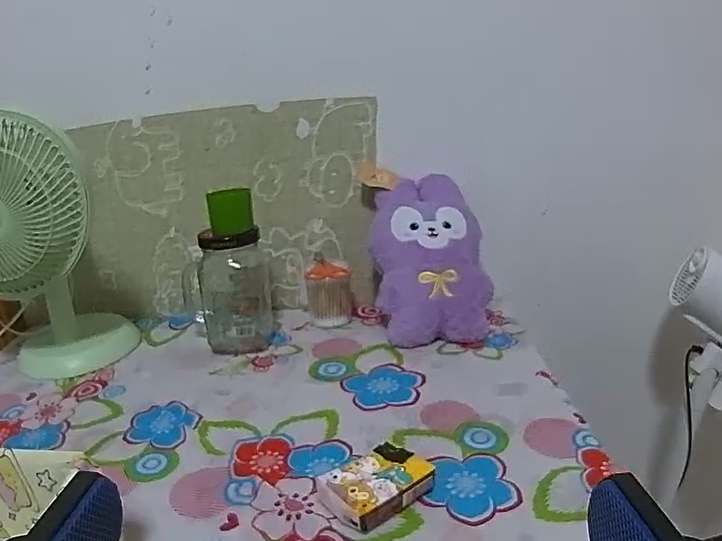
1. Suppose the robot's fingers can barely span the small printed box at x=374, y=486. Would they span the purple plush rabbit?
no
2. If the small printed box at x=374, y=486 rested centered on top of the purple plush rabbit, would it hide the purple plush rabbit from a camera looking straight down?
no
